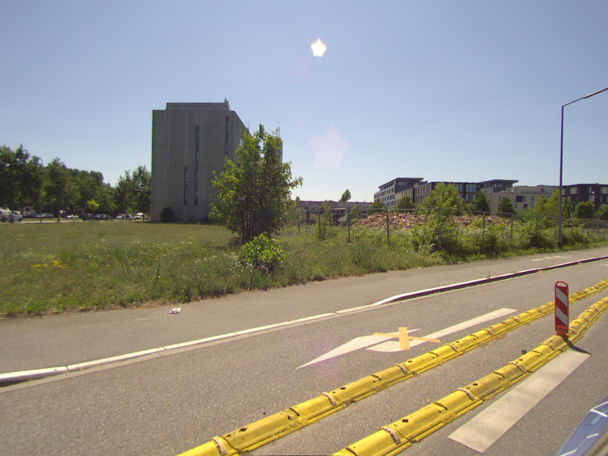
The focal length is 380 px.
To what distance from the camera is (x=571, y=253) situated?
19.9 meters

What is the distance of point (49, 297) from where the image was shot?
6.26 m

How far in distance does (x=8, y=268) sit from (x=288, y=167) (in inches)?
422

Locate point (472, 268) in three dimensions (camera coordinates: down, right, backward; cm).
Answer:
(124, 541, -1219)

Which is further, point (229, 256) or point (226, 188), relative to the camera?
point (226, 188)

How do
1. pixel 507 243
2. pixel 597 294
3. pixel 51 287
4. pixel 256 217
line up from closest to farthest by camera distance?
1. pixel 51 287
2. pixel 597 294
3. pixel 256 217
4. pixel 507 243

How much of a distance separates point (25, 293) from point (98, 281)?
1.55m

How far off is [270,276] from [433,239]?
8.55m

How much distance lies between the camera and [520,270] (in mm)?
12028

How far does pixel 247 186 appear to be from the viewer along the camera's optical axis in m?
16.1

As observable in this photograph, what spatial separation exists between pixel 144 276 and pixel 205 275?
1.32m

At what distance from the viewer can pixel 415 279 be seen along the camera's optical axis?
9.58m

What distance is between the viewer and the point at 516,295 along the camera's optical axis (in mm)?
8107

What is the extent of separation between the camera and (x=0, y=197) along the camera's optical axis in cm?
4900

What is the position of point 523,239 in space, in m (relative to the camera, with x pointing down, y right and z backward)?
(0.57, 11.39, -19.72)

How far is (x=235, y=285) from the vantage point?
25.7ft

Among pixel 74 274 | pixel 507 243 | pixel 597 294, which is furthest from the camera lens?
pixel 507 243

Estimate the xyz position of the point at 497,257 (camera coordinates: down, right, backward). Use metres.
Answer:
(1.19, 8.27, -16.21)

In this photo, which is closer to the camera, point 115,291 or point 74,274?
point 115,291

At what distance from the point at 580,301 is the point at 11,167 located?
65.0 metres

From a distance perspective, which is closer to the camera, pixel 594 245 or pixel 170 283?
pixel 170 283

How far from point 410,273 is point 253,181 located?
9.40 meters

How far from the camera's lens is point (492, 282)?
10.0 meters
